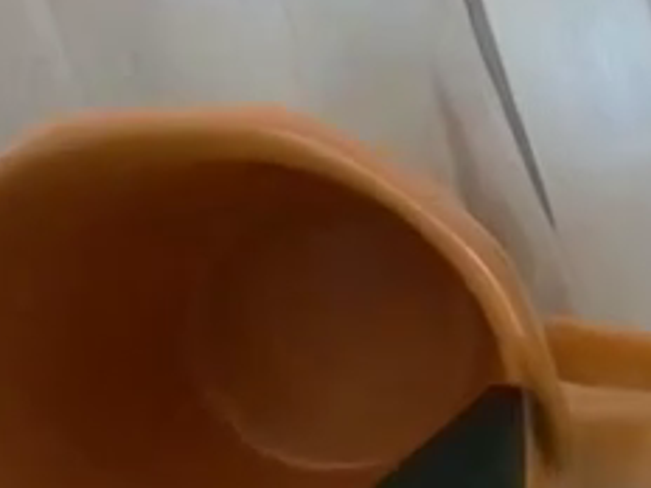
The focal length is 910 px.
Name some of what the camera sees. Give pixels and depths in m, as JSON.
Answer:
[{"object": "orange mug", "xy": [175, 385], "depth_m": 0.192}]

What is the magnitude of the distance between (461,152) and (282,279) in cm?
4.7

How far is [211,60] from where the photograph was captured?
206 mm

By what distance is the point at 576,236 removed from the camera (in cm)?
19.5

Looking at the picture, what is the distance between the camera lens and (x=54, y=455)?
152mm

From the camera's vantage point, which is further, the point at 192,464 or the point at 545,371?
the point at 192,464

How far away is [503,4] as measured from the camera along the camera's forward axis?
0.634 ft

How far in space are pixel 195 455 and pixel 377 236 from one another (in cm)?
5.6

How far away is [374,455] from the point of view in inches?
7.66

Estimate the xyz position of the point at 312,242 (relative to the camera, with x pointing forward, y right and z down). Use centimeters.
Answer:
(19.6, -0.2, 0.0)

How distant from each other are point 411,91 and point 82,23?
0.235ft

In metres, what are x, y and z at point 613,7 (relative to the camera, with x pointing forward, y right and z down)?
(0.189, 0.062, -0.051)

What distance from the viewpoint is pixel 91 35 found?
21.0 cm

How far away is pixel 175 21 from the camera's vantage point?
0.207 m

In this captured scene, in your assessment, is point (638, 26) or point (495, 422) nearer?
point (495, 422)

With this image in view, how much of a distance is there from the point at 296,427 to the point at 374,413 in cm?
1.7

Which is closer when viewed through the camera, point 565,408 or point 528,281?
point 565,408

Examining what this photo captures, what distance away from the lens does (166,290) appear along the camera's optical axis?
0.185 metres
